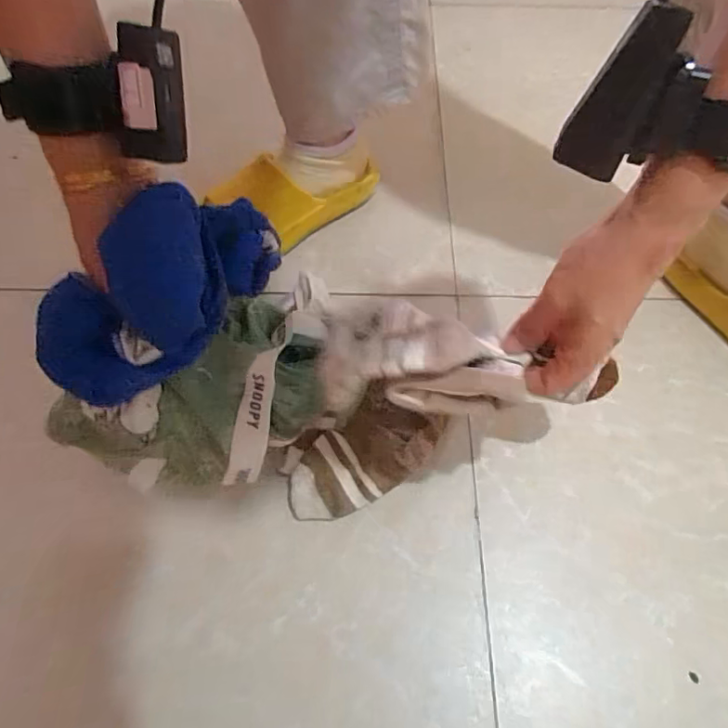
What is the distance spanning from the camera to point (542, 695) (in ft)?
1.229

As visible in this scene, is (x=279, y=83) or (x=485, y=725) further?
(x=279, y=83)

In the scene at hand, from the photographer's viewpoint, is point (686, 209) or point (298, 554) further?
point (298, 554)

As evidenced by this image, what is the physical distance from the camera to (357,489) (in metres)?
0.431

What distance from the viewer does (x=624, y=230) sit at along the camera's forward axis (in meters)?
0.262

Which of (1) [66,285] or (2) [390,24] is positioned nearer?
(1) [66,285]

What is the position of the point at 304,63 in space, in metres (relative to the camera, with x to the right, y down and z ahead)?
(-0.049, -0.248, 0.442)

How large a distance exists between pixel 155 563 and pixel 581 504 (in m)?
0.342

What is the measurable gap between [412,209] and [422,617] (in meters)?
0.435

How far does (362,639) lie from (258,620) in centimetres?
7.8

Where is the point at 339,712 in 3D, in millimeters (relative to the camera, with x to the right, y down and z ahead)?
(-17, 238, 366)

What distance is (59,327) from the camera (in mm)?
322

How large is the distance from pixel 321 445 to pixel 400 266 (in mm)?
232

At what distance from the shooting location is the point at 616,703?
0.372 meters

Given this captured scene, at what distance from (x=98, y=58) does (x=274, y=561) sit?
0.357m

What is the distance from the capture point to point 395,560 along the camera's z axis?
16.49 inches

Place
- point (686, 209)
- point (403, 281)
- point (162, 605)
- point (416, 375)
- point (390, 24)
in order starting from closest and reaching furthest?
point (686, 209) < point (416, 375) < point (162, 605) < point (390, 24) < point (403, 281)

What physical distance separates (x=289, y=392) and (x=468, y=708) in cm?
25.2

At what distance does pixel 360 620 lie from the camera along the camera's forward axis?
39.7 cm

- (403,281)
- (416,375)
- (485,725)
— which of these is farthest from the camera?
(403,281)

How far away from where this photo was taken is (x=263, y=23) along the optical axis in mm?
432

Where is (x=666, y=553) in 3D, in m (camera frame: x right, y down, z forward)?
(0.241, 0.151, 0.427)

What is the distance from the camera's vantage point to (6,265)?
0.701 metres
